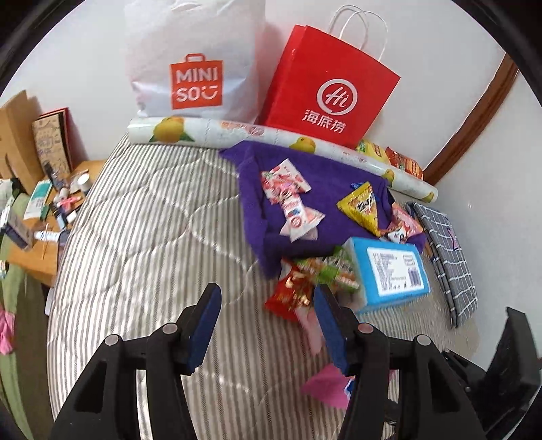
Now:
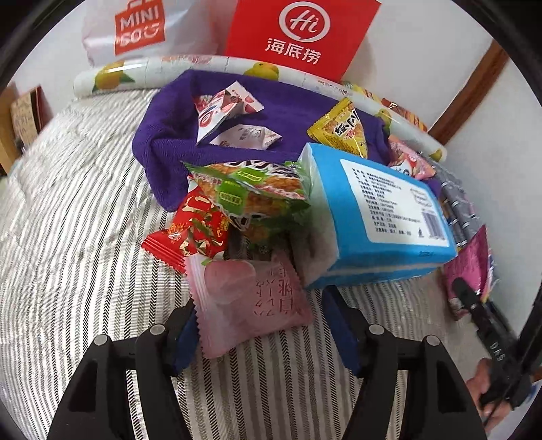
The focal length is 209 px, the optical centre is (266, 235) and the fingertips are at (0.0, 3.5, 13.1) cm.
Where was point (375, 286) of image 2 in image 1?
[379, 312]
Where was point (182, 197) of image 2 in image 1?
[278, 269]
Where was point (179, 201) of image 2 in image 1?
[276, 273]
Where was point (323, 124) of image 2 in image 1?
[349, 200]
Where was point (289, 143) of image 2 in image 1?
[328, 218]
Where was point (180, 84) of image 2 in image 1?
[252, 167]
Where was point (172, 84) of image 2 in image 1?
[244, 165]
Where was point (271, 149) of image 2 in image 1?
[319, 226]
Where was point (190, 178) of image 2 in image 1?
[285, 260]
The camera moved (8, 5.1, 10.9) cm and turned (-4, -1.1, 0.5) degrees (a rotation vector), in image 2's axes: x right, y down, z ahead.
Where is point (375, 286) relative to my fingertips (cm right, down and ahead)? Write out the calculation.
In image 1: (379, 312)
Lens distortion: too large to triangulate
Estimated depth ≈ 15.7 cm
Right of the camera ≈ 9.3 cm
Down from the camera ≈ 4.4 cm
Offset = (right, down, depth) − fingertips = (9.3, 4.4, 15.7) − (0.0, 3.5, 13.1) = (9.3, 0.9, 2.6) cm
Between the fingers? no
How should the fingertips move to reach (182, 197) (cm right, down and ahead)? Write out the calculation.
In image 1: (278, 269)
Lens distortion: small
Without the rotation = (278, 269) rotated by (4, 1.1, -0.5) degrees = (282, 254)
Shift in x = 282 − 182 = 100 px
Pixels from centre = 282 − 266 = 16 px
Depth = (focal length × move right − pixels from centre × move ahead) ÷ shift = (209 × 8 − 16 × 10.9) ÷ 100 = (1672 − 174.4) ÷ 100 = 1497.6 ÷ 100 = 15.0 cm
Right of the camera ≈ -6.6 cm
Down from the camera ≈ -2.9 cm
Offset = (right, down, depth) − fingertips = (-6.6, -2.9, 15.0) − (0.0, 3.5, 13.1) = (-6.6, -6.4, 1.9) cm
Between the fingers? no
